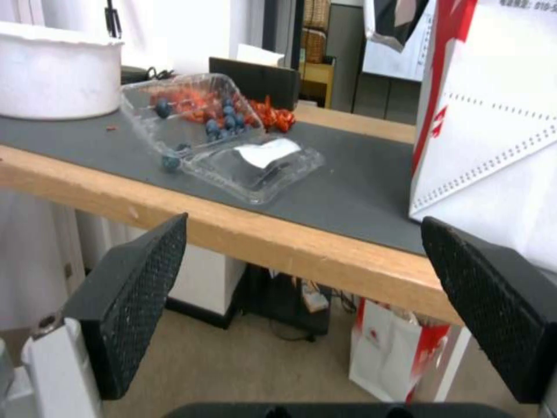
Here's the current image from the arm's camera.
**Question:** What distance separates the spot at (459,289) from the camera? Round it. Don't use digits.
**Answer:** ten centimetres

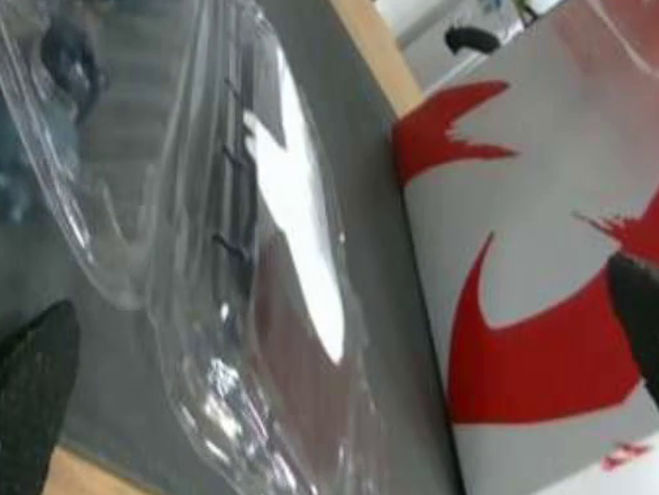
**Question:** What distance separates the spot at (574,231) from the camera? Round it. Don't use digits.
**Answer:** thirty-six centimetres

